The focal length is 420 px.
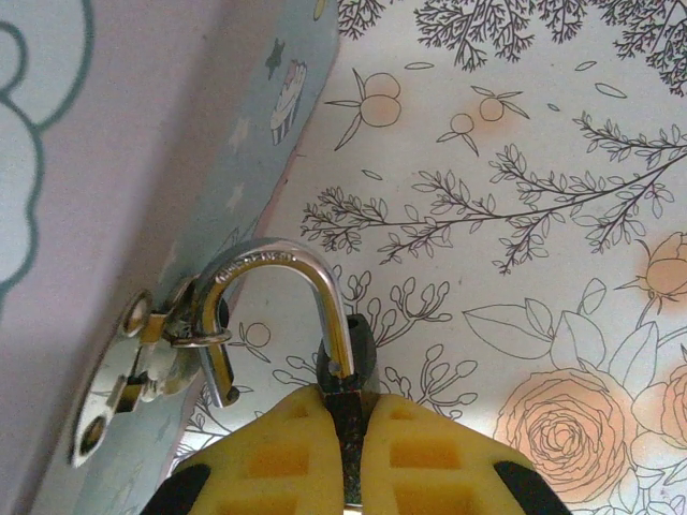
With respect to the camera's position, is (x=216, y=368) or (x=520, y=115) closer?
(x=216, y=368)

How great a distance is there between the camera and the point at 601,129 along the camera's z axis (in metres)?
0.12

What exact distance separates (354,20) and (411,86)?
0.94 inches

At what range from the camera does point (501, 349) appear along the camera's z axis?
0.12 meters

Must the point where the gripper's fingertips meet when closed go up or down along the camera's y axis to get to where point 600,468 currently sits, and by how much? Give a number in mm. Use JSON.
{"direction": "down", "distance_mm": 24}

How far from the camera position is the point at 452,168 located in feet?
0.38

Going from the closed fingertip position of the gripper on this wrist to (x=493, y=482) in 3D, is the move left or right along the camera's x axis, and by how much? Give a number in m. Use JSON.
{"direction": "right", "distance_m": 0.019}

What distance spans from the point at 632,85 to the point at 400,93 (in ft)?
0.21

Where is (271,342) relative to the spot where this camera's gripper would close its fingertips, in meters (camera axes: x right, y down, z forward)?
(-0.022, -0.012, 0.023)

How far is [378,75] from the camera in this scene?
0.12 m

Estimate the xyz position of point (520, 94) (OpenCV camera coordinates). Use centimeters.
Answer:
(4.8, -4.5, 11.5)

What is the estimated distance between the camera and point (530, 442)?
11.6cm

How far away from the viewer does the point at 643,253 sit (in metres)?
0.12

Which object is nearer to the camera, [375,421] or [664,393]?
[375,421]

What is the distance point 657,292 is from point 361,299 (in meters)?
0.08

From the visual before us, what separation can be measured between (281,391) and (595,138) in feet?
0.36

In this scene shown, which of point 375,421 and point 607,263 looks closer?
point 375,421

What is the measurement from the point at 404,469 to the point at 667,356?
0.319 ft

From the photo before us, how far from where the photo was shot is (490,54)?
0.376 ft

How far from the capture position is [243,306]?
11.6 cm

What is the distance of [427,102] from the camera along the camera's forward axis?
11.5 centimetres

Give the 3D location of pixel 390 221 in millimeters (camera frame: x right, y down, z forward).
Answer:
(12, -10, 115)

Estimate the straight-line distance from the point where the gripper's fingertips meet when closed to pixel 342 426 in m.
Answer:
0.01

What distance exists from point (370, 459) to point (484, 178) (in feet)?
0.27

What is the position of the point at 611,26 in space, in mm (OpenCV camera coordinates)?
(73, -64, 114)
